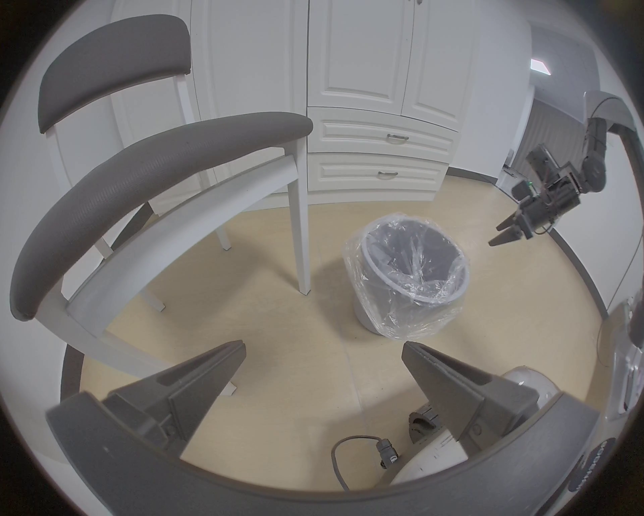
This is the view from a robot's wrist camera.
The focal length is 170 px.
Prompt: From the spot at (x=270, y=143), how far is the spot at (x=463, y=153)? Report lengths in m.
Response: about 2.009 m

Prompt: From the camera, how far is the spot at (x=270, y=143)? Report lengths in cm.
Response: about 15.5 cm

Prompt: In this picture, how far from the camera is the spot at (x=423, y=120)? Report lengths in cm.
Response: about 58.3 cm

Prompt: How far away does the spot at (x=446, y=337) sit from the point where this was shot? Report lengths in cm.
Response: about 41.6 cm

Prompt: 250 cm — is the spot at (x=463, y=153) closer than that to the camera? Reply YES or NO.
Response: YES

